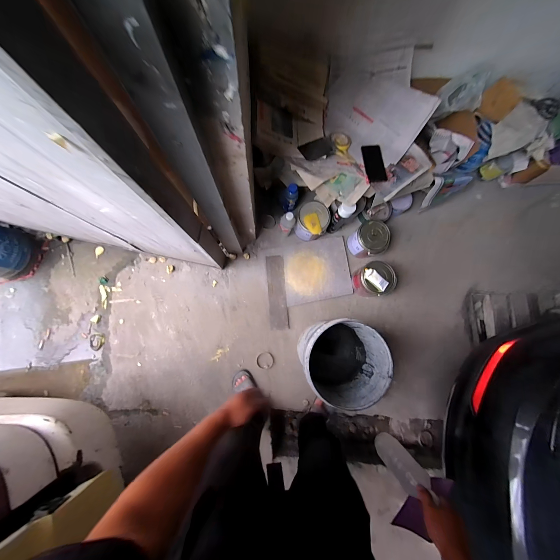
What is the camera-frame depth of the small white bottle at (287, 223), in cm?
116.0
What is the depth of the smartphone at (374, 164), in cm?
93.3
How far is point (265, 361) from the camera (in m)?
1.16
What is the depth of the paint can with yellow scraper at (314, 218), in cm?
119.0
